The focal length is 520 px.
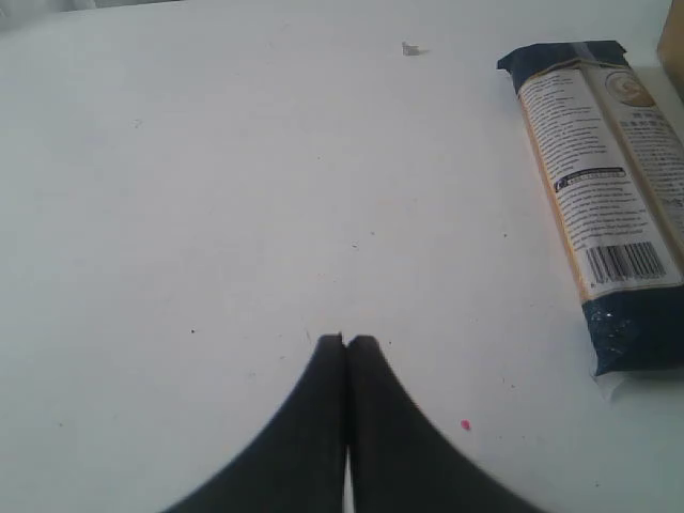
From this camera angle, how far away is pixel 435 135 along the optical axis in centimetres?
41.5

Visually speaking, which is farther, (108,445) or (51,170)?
(51,170)

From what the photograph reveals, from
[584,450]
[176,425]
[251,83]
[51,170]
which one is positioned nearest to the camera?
[584,450]

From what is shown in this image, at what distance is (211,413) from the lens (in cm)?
26.6

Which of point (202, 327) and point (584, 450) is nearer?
point (584, 450)

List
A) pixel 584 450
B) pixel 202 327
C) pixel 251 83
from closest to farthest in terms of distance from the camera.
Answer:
pixel 584 450
pixel 202 327
pixel 251 83

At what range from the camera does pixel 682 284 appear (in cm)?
26.0

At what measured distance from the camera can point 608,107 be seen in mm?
369

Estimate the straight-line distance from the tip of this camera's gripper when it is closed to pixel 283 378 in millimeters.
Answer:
164

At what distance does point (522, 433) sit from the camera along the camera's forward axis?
0.243m

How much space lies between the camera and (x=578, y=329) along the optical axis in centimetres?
27.9

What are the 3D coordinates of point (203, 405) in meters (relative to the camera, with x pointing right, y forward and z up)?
(-0.069, 0.269, -0.088)

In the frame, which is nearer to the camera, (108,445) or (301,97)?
(108,445)

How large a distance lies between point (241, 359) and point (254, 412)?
33mm

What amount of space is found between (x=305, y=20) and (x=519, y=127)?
0.299 metres

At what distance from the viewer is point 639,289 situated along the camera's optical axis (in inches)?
10.38

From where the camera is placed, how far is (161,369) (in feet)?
0.943

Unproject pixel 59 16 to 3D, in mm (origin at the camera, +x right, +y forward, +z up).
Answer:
(-359, 679, 276)

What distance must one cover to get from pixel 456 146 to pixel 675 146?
0.140 m

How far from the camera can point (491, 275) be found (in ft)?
1.019

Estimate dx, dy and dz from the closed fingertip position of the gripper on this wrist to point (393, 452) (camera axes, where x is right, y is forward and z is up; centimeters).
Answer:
(0.6, -4.7, 0.2)

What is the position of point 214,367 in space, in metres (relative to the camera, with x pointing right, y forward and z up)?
(-0.068, 0.284, -0.072)

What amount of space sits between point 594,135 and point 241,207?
9.64 inches

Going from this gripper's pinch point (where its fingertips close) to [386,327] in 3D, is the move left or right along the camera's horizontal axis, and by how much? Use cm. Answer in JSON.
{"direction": "right", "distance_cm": 2.4}

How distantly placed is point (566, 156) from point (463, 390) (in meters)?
0.177

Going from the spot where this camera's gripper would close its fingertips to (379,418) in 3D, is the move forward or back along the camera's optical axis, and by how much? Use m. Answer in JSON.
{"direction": "back", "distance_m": 0.038}

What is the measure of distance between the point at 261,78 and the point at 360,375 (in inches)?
17.88
